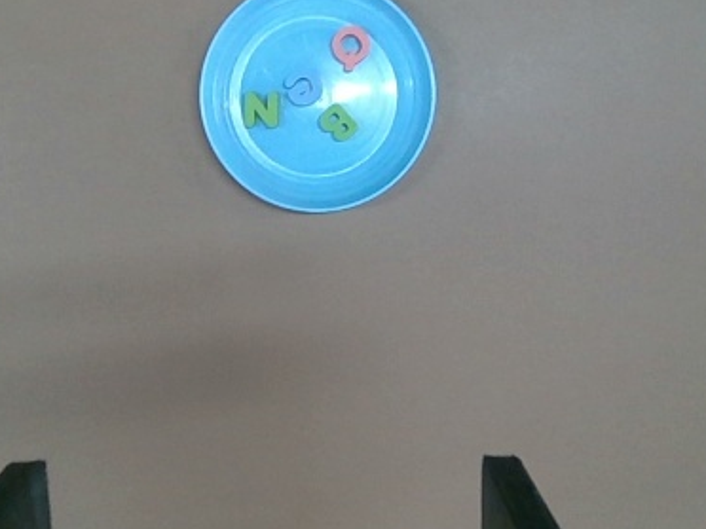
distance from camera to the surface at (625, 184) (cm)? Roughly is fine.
64

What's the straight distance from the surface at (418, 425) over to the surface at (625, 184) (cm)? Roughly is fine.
28

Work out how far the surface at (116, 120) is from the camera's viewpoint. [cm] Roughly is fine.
63

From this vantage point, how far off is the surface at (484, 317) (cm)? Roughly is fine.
66

